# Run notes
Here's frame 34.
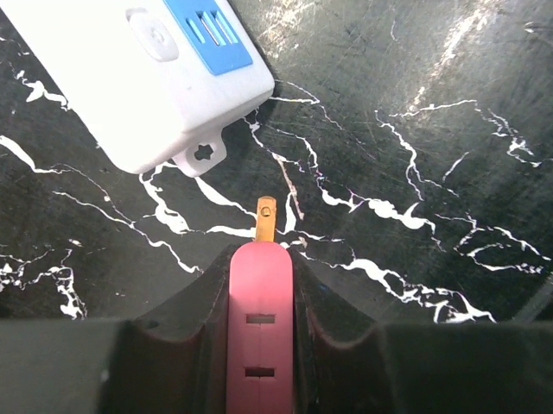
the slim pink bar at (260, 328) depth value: 4 inches
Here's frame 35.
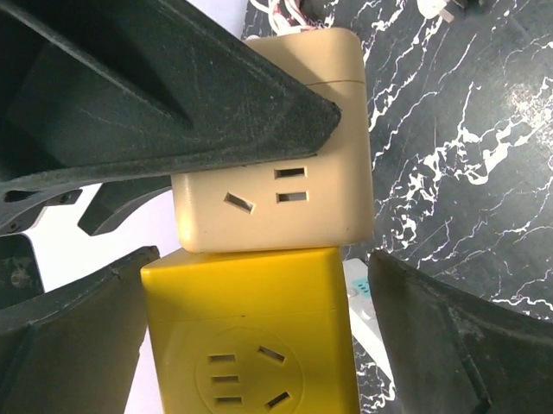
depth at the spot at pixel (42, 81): 4 inches
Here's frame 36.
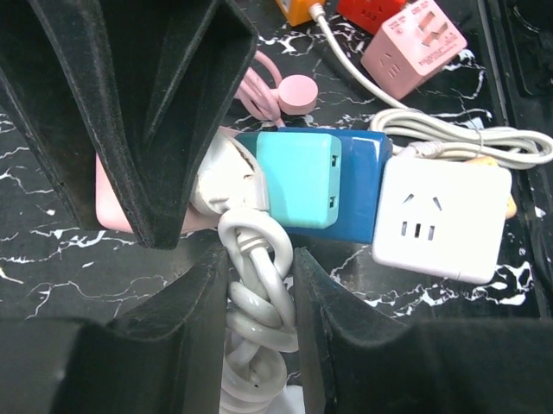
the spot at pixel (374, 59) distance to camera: 14 inches
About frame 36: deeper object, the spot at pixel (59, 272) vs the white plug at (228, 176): the spot at pixel (59, 272)
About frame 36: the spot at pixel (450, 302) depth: 14 inches
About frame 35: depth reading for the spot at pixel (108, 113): 4 inches
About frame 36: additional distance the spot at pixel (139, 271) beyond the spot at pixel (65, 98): 8 inches
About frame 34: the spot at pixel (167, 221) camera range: 8 inches
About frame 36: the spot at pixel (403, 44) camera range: 13 inches
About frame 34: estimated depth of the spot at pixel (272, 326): 4 inches
